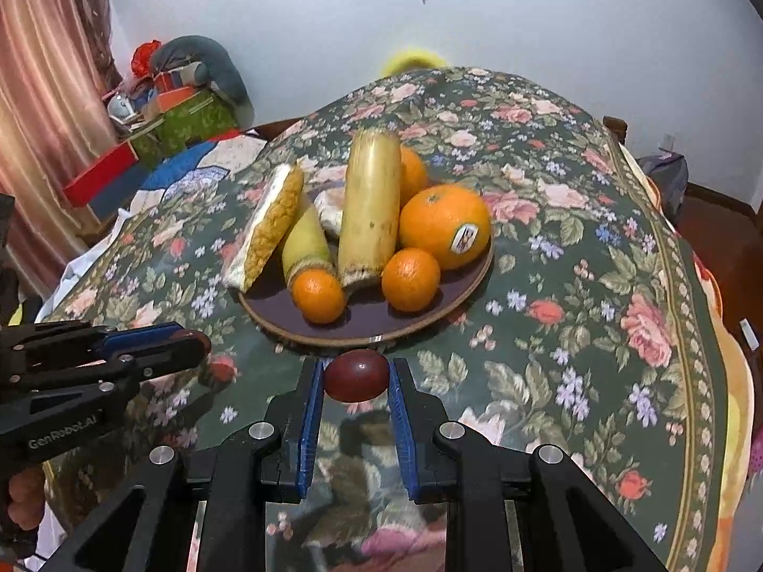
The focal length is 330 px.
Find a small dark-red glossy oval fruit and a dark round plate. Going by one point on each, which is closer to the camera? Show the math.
Small dark-red glossy oval fruit: at (356, 374), depth ~ 11.5 cm
Dark round plate: at (368, 322), depth ~ 19.8 cm
Compare the depths: 11.5 < 19.8
Closer: small dark-red glossy oval fruit
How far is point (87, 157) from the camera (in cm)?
118.2
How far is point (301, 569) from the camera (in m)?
0.104
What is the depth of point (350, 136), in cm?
43.7
